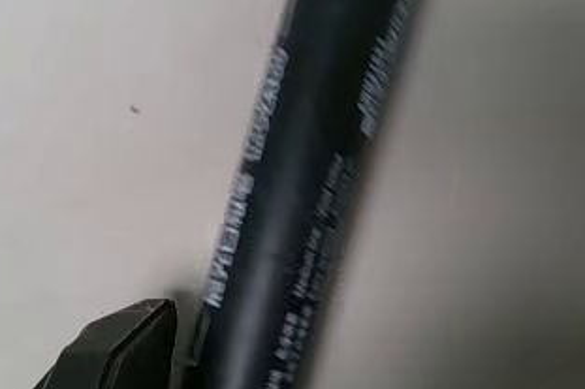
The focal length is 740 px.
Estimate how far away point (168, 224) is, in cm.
13.0
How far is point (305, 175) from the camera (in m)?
0.114
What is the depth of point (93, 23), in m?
0.132
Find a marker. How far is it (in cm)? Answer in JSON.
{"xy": [341, 29], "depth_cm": 11.4}
